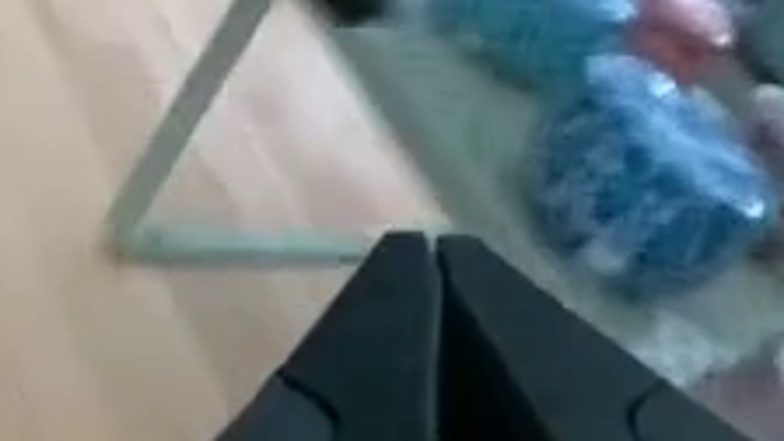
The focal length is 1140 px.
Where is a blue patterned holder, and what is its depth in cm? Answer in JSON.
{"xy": [656, 197], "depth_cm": 29.3}
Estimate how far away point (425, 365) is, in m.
0.077
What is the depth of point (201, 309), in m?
0.413
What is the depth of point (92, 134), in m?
0.454
